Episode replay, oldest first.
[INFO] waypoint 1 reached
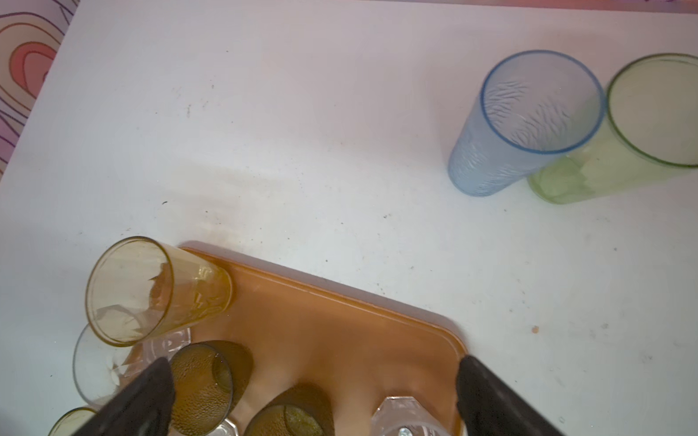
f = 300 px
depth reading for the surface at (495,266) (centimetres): 35.5
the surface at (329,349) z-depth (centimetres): 34.3
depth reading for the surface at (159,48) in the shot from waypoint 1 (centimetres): 44.9
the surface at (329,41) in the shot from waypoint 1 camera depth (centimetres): 42.9
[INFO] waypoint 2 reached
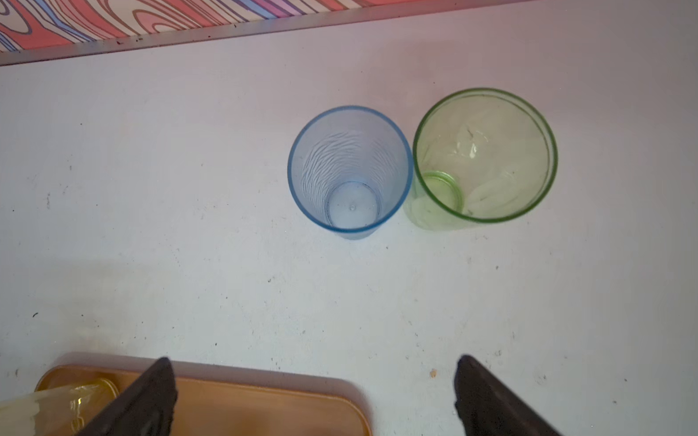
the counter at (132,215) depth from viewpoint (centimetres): 34.3
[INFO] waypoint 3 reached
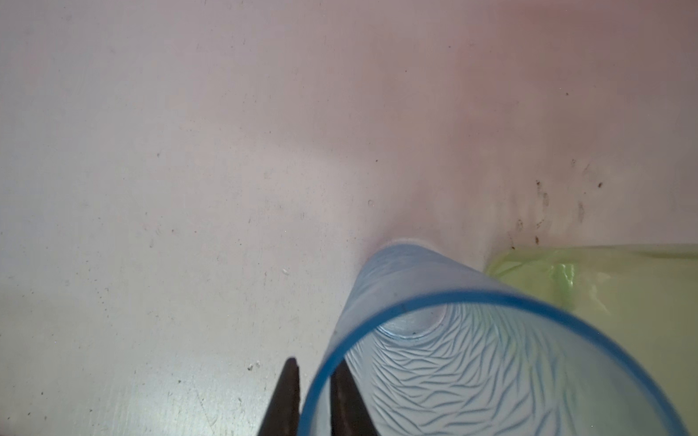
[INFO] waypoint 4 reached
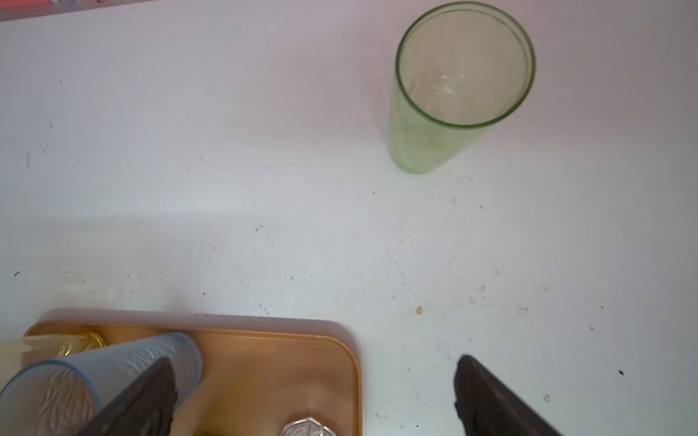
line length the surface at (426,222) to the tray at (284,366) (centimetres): 19.9
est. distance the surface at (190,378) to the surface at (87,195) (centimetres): 24.6
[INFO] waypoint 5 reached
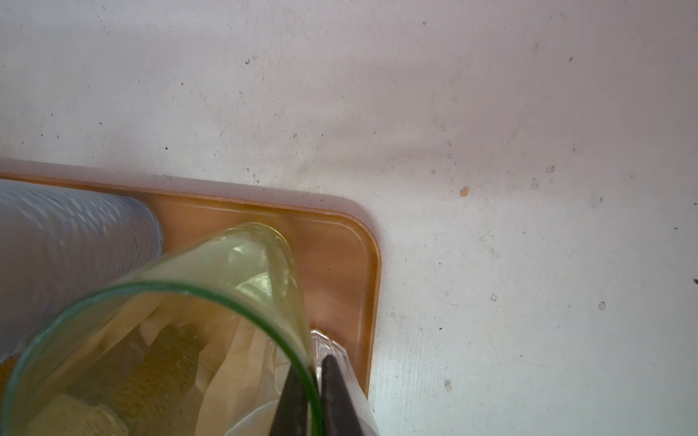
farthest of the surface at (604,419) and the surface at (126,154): surface at (604,419)
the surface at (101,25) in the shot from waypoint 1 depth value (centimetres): 46.9
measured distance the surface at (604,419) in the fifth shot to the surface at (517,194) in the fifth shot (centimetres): 16.8
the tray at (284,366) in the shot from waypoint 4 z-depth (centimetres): 30.0
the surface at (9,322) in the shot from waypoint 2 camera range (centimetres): 32.8
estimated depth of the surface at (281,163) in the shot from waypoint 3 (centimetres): 20.9
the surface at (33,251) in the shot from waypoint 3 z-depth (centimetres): 19.7
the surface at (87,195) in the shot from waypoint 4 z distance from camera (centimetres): 32.8
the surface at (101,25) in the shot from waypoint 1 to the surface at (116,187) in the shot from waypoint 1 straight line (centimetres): 30.8
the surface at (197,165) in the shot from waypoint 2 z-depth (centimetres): 35.0
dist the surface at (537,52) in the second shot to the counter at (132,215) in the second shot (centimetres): 51.1
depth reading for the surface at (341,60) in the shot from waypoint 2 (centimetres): 36.4
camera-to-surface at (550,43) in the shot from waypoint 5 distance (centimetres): 22.9
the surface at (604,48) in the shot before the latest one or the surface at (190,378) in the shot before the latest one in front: surface at (190,378) in the shot before the latest one
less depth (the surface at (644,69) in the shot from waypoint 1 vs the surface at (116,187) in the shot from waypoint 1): surface at (644,69) in the shot from waypoint 1
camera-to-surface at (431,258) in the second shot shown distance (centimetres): 32.5
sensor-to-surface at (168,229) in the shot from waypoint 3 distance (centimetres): 20.4
